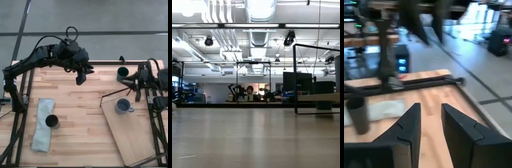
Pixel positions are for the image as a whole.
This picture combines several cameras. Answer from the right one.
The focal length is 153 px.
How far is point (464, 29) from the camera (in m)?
5.003
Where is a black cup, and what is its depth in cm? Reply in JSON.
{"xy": [359, 114], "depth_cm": 50.0}
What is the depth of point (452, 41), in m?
4.373
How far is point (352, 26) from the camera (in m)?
1.969
